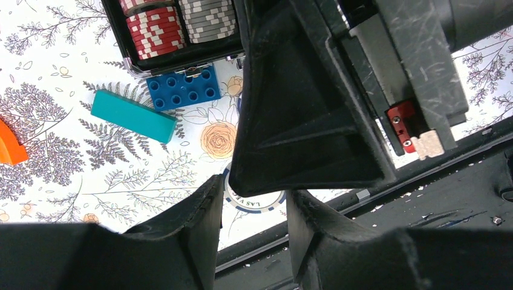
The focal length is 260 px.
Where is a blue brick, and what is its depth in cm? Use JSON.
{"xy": [176, 90], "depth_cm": 23.8}
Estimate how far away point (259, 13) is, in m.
0.078
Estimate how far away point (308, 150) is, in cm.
10.9
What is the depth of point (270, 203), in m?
0.286
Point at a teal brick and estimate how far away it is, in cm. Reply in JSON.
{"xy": [114, 109], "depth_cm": 23.9}
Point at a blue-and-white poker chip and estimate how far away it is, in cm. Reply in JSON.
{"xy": [257, 205], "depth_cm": 28.5}
